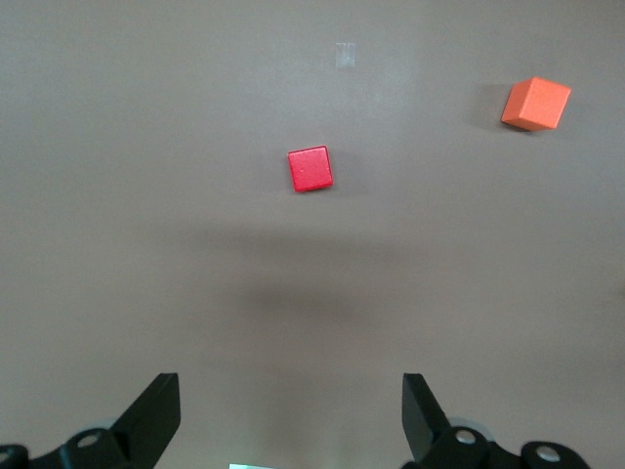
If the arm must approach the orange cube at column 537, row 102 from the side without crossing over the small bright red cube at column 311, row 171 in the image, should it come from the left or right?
right

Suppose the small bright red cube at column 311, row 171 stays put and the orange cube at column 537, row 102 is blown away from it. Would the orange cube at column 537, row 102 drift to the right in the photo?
yes

